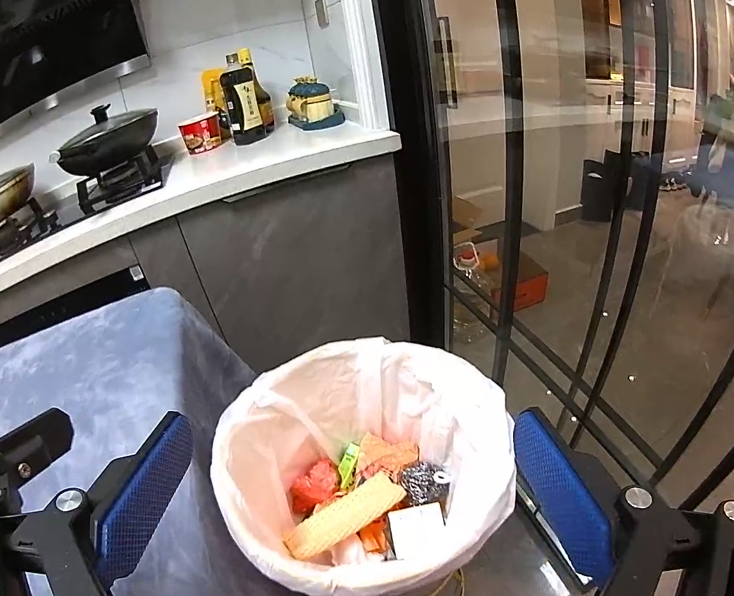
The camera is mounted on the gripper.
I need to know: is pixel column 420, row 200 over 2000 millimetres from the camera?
No.
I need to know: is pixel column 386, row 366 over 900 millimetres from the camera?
No.
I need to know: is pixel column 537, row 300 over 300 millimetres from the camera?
Yes.
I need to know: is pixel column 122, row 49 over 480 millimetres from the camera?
Yes.
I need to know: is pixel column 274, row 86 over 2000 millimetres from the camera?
No.
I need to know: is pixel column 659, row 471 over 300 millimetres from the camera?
Yes.
